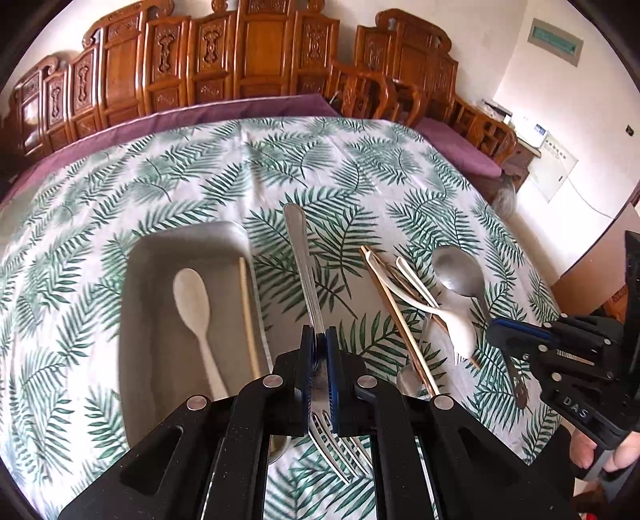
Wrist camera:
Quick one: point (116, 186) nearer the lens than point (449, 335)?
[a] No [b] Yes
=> [a]
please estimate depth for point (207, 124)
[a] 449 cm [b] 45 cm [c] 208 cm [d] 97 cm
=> [b]
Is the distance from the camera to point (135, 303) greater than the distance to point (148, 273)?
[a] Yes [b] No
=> [b]
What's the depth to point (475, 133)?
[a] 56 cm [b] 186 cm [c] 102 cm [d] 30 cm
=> [c]
